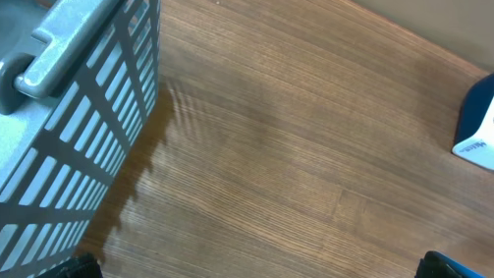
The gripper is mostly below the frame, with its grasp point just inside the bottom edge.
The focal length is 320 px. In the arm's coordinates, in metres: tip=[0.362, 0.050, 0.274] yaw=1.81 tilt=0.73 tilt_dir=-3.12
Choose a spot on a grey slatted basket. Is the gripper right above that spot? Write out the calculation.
Grey slatted basket: at (51, 73)
Spot straight below the gripper: (214, 246)
Offset right in the image ≈ -0.069 m
Offset up in the image ≈ 0.061 m
Image right, in the arm's axes = (cos(yaw), sin(yaw)) = (cos(1.81), sin(1.81)) = (-0.237, 0.972)
Image up, in the arm's axes = (-sin(yaw), cos(yaw)) = (-0.972, -0.237)
Move = offset right × image right + offset up × image up = -0.069 × (-0.237, 0.972) + 0.061 × (-0.972, -0.237) = (-0.043, -0.082) m
New position = tip + move = (0.362, 0.050) + (-0.043, -0.082) = (0.319, -0.032) m
Length of the move = √((-0.043)² + (-0.082)²) = 0.093 m
Lined up (within 0.02 m)? 0.093 ≥ 0.02, so no
